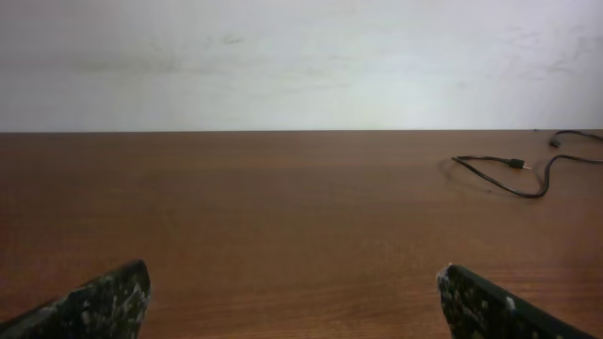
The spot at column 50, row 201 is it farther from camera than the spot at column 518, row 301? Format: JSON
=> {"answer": true}
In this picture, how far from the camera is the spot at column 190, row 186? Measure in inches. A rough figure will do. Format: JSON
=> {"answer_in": 17}
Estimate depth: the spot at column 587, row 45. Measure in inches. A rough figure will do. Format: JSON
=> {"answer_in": 24}
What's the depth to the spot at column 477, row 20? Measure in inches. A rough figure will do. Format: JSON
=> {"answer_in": 22}
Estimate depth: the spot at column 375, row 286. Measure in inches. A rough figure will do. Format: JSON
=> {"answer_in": 12}
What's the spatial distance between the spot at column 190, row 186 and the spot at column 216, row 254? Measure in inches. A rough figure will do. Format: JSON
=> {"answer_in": 6}
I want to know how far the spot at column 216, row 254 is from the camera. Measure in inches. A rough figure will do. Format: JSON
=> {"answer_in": 13}
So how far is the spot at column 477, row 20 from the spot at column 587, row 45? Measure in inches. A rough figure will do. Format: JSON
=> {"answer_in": 10}
